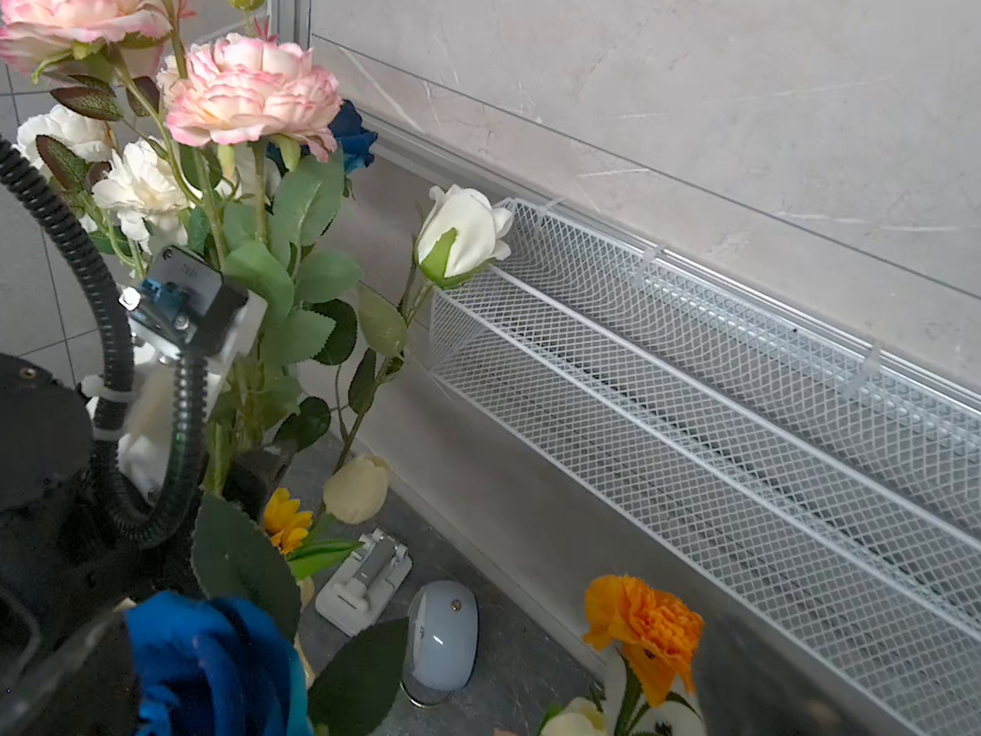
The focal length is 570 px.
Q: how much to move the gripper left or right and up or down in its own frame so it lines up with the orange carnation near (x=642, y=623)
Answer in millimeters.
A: 105 mm right, 167 mm down.
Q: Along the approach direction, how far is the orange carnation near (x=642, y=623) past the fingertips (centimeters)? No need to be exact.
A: 13 cm.
